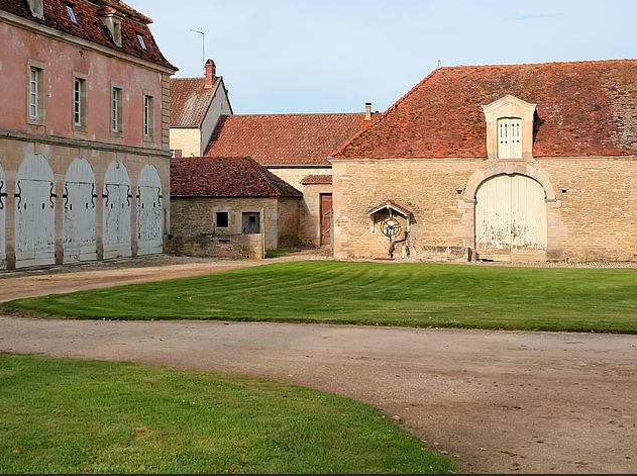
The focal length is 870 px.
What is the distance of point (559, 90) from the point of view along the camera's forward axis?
106 ft

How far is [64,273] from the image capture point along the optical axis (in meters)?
24.0

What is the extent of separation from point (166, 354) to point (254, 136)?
39.9 metres

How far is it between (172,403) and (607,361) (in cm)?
520

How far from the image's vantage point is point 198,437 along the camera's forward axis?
596cm

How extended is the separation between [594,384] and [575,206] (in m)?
22.5

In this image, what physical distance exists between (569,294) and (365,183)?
14.2m

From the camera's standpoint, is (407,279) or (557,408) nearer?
(557,408)

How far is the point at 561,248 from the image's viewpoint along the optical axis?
2994 centimetres

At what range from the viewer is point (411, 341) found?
444 inches

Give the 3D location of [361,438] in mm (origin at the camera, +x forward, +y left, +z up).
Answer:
(6167, -306, -1410)

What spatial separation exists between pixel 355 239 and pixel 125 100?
9.52 metres

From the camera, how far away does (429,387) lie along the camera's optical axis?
828cm

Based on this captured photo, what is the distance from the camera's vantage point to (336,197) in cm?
3166

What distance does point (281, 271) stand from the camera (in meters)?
23.7

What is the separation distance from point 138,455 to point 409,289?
13.9 m

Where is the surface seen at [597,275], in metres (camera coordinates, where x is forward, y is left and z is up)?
(23.31, -7.46, -1.00)

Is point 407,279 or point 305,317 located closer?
point 305,317

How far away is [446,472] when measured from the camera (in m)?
5.47

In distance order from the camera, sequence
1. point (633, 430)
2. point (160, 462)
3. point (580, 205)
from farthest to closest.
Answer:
point (580, 205), point (633, 430), point (160, 462)

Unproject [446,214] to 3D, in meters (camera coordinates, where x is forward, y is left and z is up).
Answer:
(30.76, -4.55, 0.83)

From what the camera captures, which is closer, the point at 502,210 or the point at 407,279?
the point at 407,279

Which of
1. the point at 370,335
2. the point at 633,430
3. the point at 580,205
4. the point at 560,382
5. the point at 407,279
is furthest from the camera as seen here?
the point at 580,205
